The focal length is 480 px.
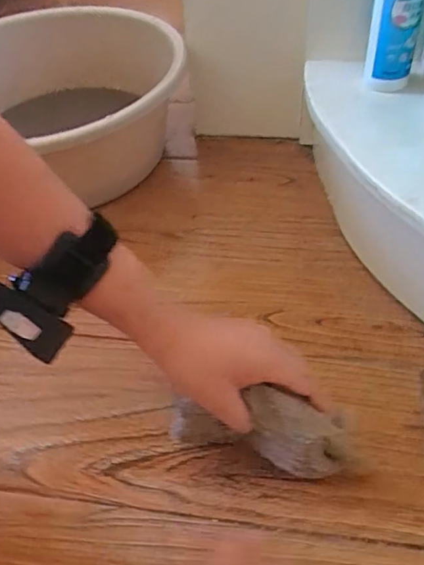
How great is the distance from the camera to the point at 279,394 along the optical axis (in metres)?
0.35

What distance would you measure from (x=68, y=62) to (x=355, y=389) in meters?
0.62

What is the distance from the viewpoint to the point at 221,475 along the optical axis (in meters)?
0.40

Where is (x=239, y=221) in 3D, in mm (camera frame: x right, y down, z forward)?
(34, -76, 591)

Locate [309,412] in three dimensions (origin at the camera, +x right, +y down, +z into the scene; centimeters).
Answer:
(6.9, 9.2, 34.8)

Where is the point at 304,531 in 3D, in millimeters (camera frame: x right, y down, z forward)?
(70, 187, 375)

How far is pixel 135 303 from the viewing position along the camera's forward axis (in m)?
0.32

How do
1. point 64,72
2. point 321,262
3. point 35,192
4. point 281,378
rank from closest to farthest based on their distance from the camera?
point 35,192
point 281,378
point 321,262
point 64,72

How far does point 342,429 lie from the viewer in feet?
1.16

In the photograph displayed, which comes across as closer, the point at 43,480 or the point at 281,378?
the point at 281,378

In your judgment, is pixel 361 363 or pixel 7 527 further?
pixel 361 363

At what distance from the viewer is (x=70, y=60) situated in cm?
71.7

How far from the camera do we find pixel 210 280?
1.756 feet

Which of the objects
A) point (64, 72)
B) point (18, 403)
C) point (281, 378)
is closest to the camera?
point (281, 378)

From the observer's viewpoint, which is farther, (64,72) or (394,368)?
(64,72)

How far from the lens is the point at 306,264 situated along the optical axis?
0.55 m

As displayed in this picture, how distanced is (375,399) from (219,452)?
0.15 meters

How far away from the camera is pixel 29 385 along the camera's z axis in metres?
0.46

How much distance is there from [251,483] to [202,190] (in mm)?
377

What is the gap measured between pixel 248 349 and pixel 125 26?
1.808 feet

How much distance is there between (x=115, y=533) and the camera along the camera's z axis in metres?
0.38

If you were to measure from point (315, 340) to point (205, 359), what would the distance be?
0.601ft

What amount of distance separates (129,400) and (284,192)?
334 mm
